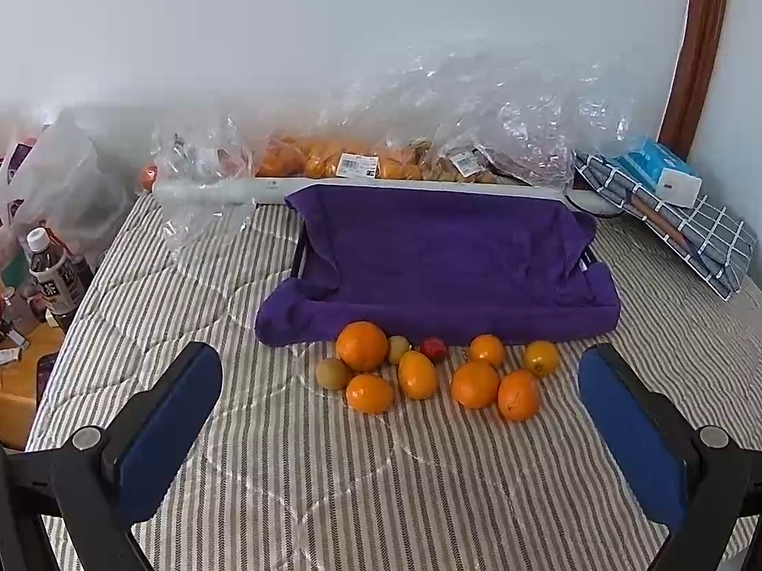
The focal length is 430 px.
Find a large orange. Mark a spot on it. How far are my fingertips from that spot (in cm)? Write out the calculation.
Where the fingertips would meet: at (401, 334), depth ≈ 13.1 cm
Large orange: at (364, 344), depth ≈ 33.8 cm
Forward = object depth - fingertip depth = 33.8 - 13.1 = 20.7 cm
Right of the fingertips ≈ -3.1 cm
Down from the fingertips ≈ 6.4 cm
Straight-line distance = √(forward² + right² + down²) = √(20.7² + (-3.1)² + 6.4²) = 21.9 cm
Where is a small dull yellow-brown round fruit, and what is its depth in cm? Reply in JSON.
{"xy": [332, 376], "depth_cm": 32.7}
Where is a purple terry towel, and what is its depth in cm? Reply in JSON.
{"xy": [417, 263], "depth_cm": 47.0}
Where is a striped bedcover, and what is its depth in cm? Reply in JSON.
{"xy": [305, 520], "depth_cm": 23.7}
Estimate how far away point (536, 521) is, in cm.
24.4
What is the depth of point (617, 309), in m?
0.387
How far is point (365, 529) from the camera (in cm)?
23.7
